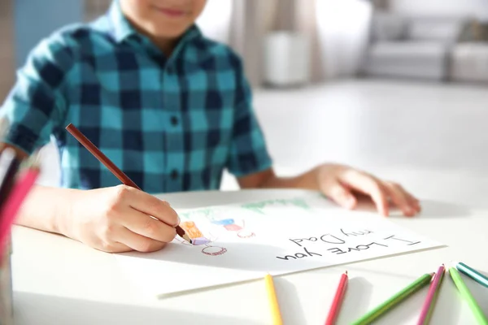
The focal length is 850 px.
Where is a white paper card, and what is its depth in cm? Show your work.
Pixel: (267, 243)
Edge pixels: (120, 262), (437, 243)
Size in pixels = √((437 − 120)² + (262 − 243)²) = 318 px
Real size ≈ 28.2 cm
Distance from the camera = focal length × real size ÷ size in pixels = 850 × 28.2 ÷ 318 = 75.4 cm
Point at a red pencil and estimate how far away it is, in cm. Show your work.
Pixel: (111, 166)
Edge pixels: (67, 126), (191, 241)
Size in pixels = √((191 − 67)² + (241 − 126)²) = 169 px
Real size ≈ 13.7 cm
Distance from the camera = focal length × real size ÷ size in pixels = 850 × 13.7 ÷ 169 = 68.9 cm
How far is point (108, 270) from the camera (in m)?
0.700
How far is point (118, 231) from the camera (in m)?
0.717
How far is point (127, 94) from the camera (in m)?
1.043
